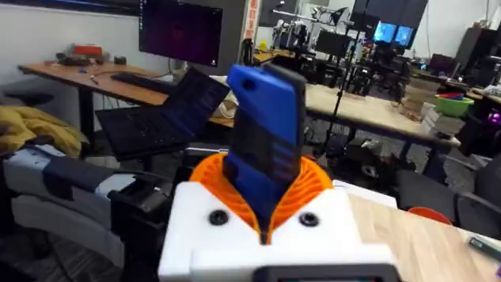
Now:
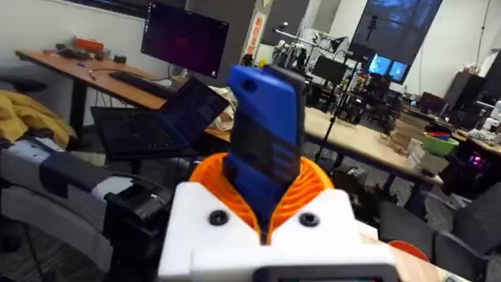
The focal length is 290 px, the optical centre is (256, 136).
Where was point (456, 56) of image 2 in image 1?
[465, 12]
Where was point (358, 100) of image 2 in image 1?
[365, 71]
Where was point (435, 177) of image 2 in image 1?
[452, 139]
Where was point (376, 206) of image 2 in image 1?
[393, 175]
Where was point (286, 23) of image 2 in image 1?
[282, 1]
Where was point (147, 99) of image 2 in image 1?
[151, 96]
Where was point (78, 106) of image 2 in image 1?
[87, 112]
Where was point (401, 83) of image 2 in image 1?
[409, 48]
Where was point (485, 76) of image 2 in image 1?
[497, 28]
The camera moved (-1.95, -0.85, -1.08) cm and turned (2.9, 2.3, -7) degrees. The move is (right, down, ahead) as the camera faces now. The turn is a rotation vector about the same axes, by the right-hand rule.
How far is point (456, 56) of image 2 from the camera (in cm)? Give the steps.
Match in image 1: (465, 12)
Lens distortion: small
Corrected for the turn = (465, 12) rotated by (-2.9, -2.3, 7) degrees = (456, 56)
Shift in x = 456 − 456 = 0 px, too small to triangulate
Depth ≈ 601.7 cm
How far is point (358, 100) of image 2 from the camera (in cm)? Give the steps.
Match in image 1: (365, 71)
Lens distortion: small
Corrected for the turn = (365, 71) rotated by (-2.9, -2.3, 7) degrees = (357, 100)
Shift in x = 357 − 358 = -1 px, too small to triangulate
Depth ≈ 254.4 cm
